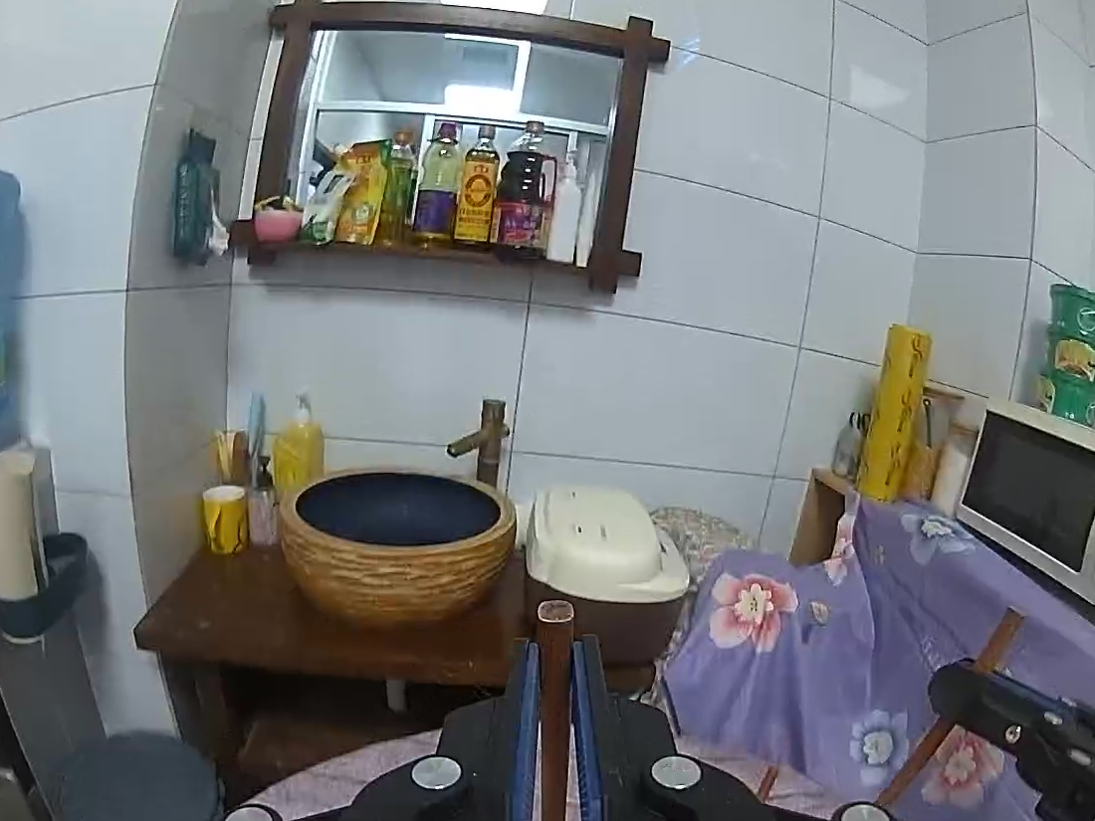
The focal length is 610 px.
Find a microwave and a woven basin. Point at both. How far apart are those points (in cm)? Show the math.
Microwave: pixel (1071, 499), depth ≈ 71.3 cm
Woven basin: pixel (396, 561), depth ≈ 80.4 cm
Offset across the image ≈ 103.7 cm
Depth offset = 80.4 - 71.3 = 9.1 cm
Total distance = sqrt(offset across the image^2 + depth offset^2) = sqrt(103.7^2 + 9.1^2) = 104.1 cm
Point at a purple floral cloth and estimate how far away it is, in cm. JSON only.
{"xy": [805, 669], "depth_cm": 87.2}
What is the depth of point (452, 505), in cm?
109.1
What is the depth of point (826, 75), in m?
1.03
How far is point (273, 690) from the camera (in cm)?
103.0
